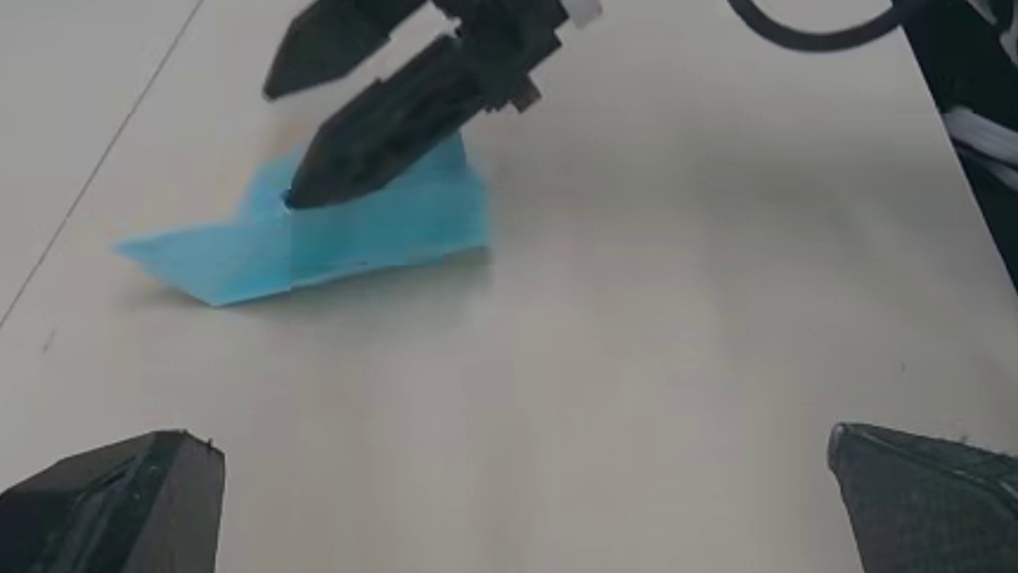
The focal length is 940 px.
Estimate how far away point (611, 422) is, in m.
0.303
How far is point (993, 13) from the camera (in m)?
0.321
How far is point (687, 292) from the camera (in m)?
0.344
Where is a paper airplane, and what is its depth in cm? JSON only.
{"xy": [327, 237], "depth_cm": 34.1}
